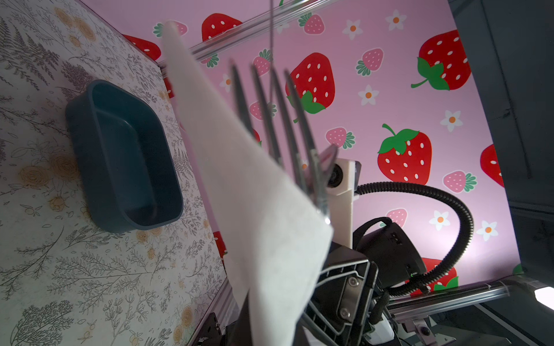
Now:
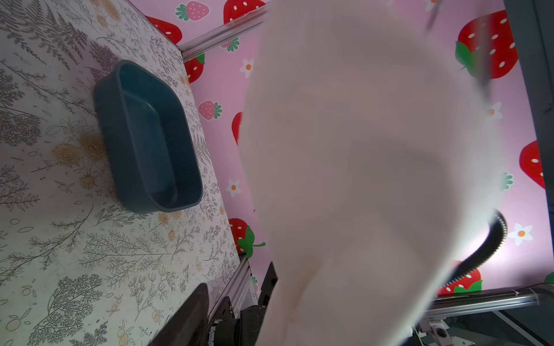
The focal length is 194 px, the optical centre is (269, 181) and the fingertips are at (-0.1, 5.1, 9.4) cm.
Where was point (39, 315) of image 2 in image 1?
out of view
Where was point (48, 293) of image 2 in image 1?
[11, 324]
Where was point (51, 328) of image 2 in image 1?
out of view
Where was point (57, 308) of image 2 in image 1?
[21, 341]
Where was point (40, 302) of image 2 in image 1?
[2, 334]
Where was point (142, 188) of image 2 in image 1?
[115, 206]
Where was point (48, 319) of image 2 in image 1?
out of view
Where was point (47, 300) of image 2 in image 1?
[9, 332]
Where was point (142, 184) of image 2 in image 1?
[116, 202]
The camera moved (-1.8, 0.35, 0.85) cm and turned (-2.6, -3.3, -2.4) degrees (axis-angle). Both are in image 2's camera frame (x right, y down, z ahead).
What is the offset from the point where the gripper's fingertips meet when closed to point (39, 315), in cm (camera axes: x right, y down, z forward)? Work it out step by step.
Match in image 1: out of view, so can't triangulate
Depth ≈ 19.7 cm
Right of the camera ≈ -23.4 cm
Down from the camera ≈ 12.7 cm
From the fingertips = (right, down, depth) − fingertips = (-23.4, 12.7, 19.7) − (-0.1, 5.1, 9.4) = (-23.3, 7.6, 10.3) cm
Between the fingers? no
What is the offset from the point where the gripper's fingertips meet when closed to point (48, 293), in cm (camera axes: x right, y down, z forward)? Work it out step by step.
Match in image 1: (11, 324)
Lens distortion: small
With the camera's turn undone = (11, 324) rotated by (2.6, 3.3, 2.4) degrees = (42, 292)
Disparity in x = 42 − 48 = -6 px, too small to triangulate
Depth ≈ 20.7 cm
Right of the camera ≈ -23.7 cm
Down from the camera ≈ 11.1 cm
From the fingertips = (right, down, depth) − fingertips = (-23.7, 11.1, 20.7) − (-0.1, 5.1, 9.4) = (-23.6, 6.0, 11.3) cm
Between the fingers? no
